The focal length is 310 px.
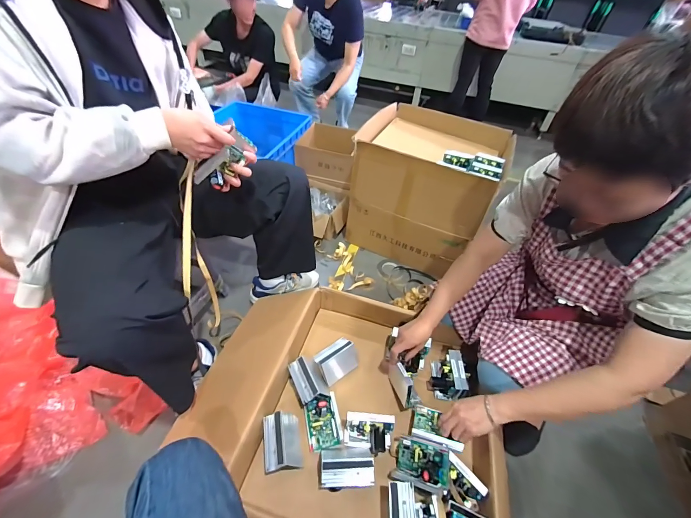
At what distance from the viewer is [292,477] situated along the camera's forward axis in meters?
0.687

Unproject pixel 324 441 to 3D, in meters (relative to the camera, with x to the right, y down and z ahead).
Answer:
(-0.051, 0.435, 0.731)

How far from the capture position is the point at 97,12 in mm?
653

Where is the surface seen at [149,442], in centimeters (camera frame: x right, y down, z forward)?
(-55.7, 52.0, 87.0)

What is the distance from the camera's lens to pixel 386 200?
4.133ft

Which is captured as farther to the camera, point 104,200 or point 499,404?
point 104,200

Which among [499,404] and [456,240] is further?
[456,240]

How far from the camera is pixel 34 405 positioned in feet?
2.684

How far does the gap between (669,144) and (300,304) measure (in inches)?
32.10

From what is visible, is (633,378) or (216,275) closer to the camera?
(633,378)

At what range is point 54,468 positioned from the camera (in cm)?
79.7

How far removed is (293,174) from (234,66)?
165.0cm

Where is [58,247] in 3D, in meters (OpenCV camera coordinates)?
(-0.623, -0.025, 0.665)

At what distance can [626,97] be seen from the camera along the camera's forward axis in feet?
1.239

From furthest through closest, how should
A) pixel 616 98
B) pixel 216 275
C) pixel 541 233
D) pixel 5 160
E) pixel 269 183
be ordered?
1. pixel 216 275
2. pixel 269 183
3. pixel 541 233
4. pixel 5 160
5. pixel 616 98

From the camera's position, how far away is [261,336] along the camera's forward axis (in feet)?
2.844

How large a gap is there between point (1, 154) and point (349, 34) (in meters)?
1.774

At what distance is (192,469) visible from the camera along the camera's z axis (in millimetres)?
504

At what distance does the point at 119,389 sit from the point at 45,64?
81.3 cm

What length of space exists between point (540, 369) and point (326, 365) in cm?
50.2

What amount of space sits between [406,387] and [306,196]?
613mm

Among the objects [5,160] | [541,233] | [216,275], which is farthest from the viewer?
[216,275]

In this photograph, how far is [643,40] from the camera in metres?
0.393
